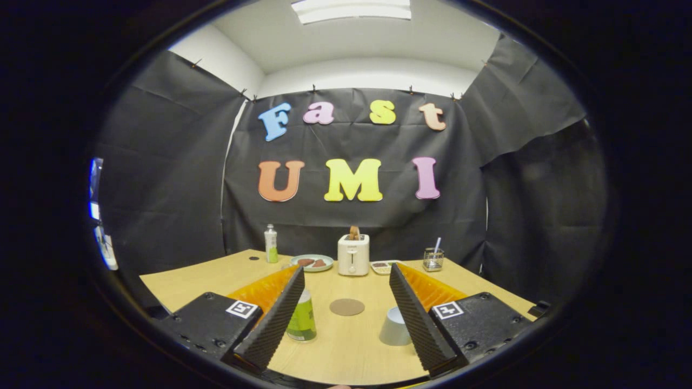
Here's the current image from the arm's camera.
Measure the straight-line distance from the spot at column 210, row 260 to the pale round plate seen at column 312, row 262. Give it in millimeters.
715
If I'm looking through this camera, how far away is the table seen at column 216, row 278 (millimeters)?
400
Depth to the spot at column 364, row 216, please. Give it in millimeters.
974
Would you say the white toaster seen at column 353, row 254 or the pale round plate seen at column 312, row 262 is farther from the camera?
pale round plate
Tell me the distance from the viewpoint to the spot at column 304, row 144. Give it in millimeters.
1038
